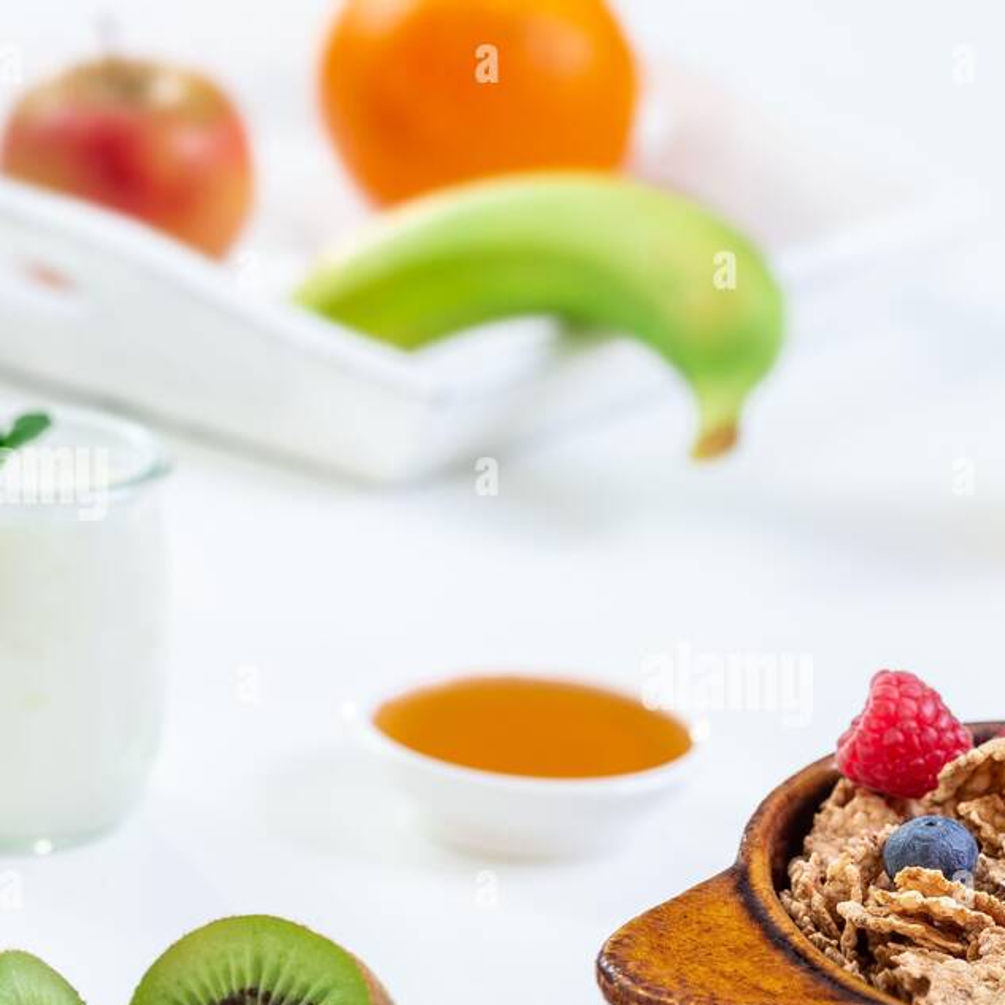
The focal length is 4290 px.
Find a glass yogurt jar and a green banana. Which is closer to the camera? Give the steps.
Glass yogurt jar: pixel (13, 634), depth ≈ 91.4 cm
Green banana: pixel (569, 277), depth ≈ 118.1 cm
Depths: 91.4 < 118.1
Closer: glass yogurt jar
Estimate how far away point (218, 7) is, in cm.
142.5
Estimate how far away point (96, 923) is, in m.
0.91
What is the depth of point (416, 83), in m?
1.28
